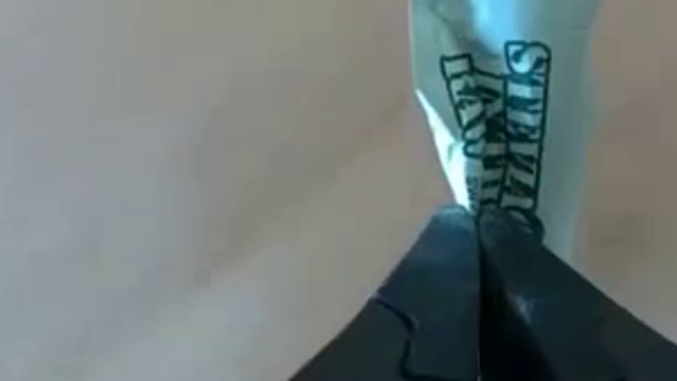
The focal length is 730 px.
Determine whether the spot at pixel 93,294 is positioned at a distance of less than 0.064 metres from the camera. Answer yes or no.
no

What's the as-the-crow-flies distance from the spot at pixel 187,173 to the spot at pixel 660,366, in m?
approximately 0.098 metres

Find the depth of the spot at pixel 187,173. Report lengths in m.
approximately 0.140 metres

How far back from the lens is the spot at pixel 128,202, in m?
approximately 0.143 metres

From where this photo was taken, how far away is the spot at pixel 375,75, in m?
approximately 0.131 metres

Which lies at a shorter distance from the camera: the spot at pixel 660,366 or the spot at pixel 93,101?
the spot at pixel 660,366

